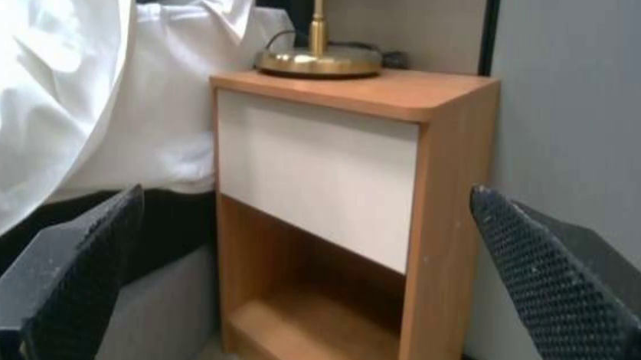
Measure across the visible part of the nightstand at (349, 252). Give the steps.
Real span: about 46.8 cm
Edges: (219, 252), (476, 252)
Span in pixels = 476 - 219 = 257 px
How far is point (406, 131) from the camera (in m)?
0.43
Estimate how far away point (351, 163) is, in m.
0.49
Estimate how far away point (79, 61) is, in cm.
43.7
